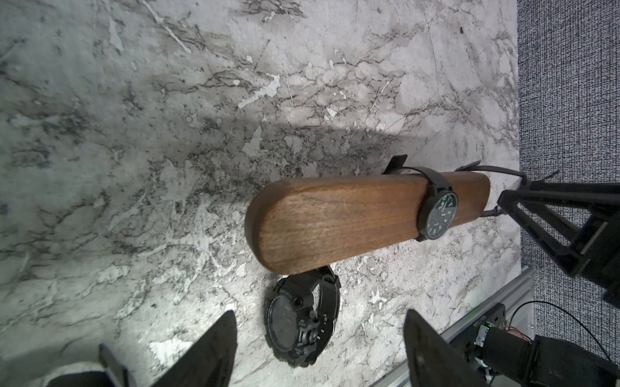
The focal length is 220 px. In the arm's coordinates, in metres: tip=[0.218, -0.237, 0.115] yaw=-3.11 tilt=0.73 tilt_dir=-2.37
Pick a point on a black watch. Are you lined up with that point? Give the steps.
Black watch: at (300, 329)
Going straight down, the gripper lands at: (249, 261)
Error right in the image ~ 0.022 m
Error up in the image ~ -0.038 m
Image right, in the arm's axes = (cos(yaw), sin(yaw)) = (cos(-3.11), sin(-3.11)) = (-1.000, -0.032)
Image up, in the arm's axes = (-sin(yaw), cos(yaw)) = (0.032, -1.000)
Move = error right * image right + error up * image up = 0.022 * (-1.000, -0.032) + (-0.038) * (0.032, -1.000) = (-0.023, 0.037) m
New position = tip + move = (0.218, -0.237) + (-0.023, 0.037) = (0.195, -0.200) m
Distance to move = sqrt((-0.023)**2 + 0.037**2) = 0.044 m
Lined up (within 0.02 m)? 0.044 >= 0.02, so no
